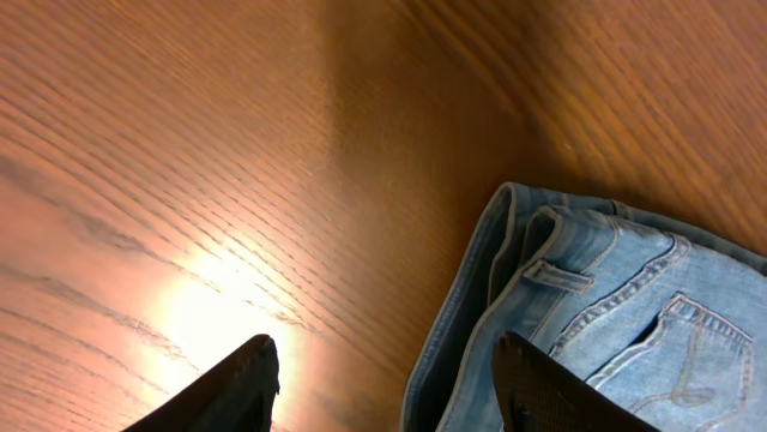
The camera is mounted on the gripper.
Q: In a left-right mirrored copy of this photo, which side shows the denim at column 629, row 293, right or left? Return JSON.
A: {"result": "left"}
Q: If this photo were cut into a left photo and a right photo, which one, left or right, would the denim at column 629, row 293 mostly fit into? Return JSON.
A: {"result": "right"}
